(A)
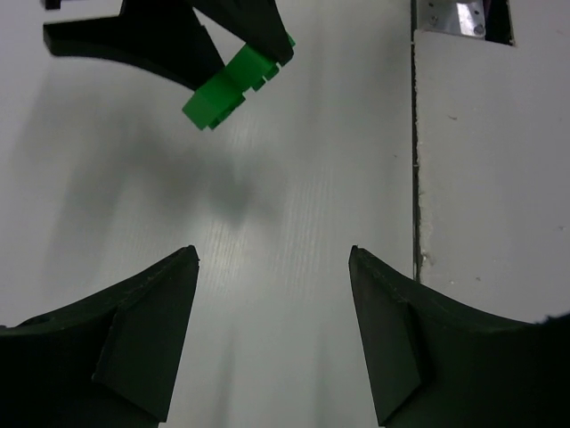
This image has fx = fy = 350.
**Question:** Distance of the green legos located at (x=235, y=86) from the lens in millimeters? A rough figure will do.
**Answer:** 219

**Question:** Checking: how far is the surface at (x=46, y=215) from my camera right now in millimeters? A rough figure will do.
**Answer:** 312

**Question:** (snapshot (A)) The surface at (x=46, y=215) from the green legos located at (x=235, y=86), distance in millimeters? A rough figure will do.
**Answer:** 222

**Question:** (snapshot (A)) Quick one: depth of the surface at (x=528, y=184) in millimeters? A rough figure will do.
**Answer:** 370

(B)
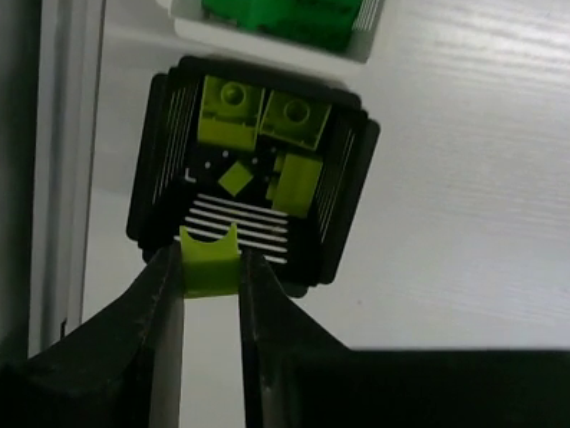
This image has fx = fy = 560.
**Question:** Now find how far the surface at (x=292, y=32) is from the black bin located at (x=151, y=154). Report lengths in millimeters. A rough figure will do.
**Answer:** 104

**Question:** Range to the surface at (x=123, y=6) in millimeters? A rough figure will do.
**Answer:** 293

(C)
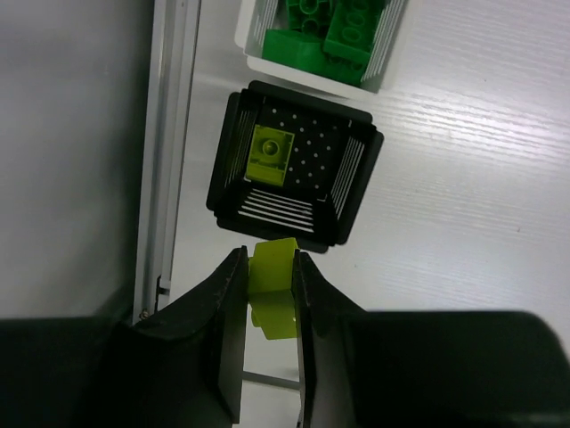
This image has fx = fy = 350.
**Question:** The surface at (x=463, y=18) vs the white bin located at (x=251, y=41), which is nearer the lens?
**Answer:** white bin located at (x=251, y=41)

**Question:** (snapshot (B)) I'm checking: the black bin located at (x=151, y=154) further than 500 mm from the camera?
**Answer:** No

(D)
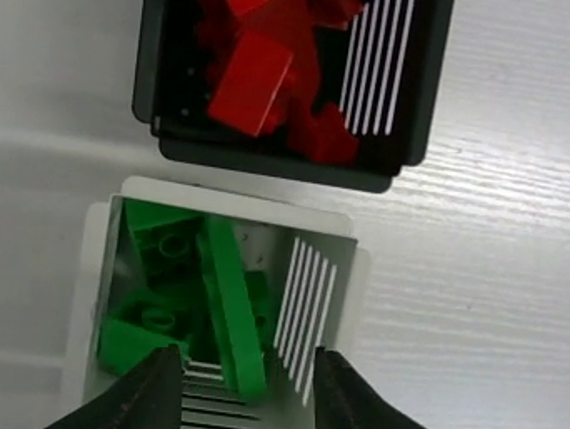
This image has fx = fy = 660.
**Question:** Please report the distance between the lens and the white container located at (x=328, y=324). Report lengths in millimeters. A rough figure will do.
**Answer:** 210

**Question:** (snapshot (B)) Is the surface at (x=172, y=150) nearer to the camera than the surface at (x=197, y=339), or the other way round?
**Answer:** surface at (x=172, y=150)

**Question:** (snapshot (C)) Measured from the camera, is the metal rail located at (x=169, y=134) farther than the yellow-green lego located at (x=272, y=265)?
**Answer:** Yes

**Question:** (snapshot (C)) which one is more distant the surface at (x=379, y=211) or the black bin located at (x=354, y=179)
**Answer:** surface at (x=379, y=211)

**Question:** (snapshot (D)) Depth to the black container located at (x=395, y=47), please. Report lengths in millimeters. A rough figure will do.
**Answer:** 217

